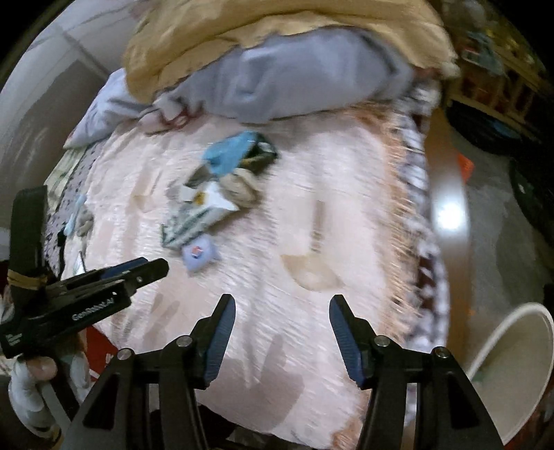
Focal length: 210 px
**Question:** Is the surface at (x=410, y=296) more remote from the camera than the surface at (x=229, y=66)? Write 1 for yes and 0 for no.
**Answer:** 0

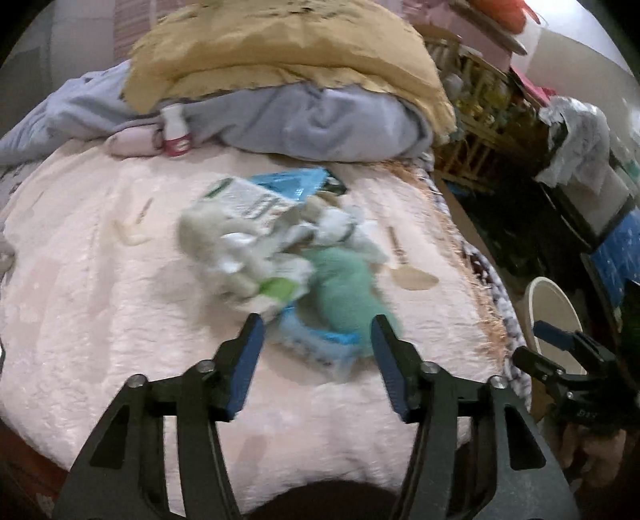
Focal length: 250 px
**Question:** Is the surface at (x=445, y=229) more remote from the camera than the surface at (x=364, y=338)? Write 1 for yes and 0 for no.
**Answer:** 1

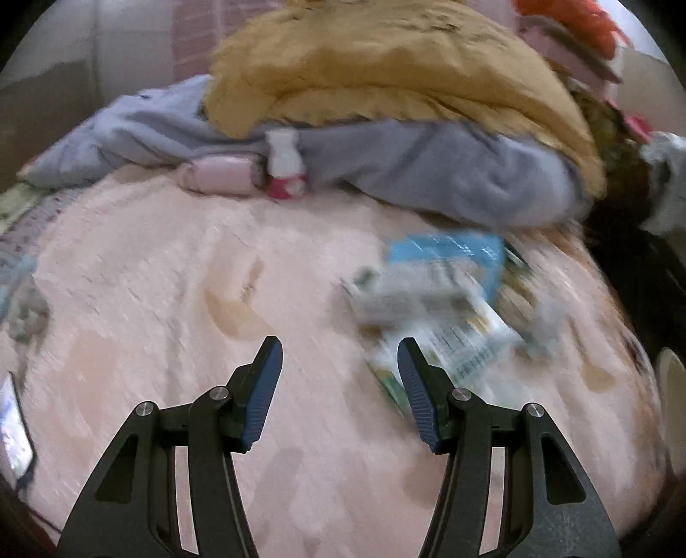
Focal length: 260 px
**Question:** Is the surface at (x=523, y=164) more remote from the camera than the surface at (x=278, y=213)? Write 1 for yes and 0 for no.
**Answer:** 0

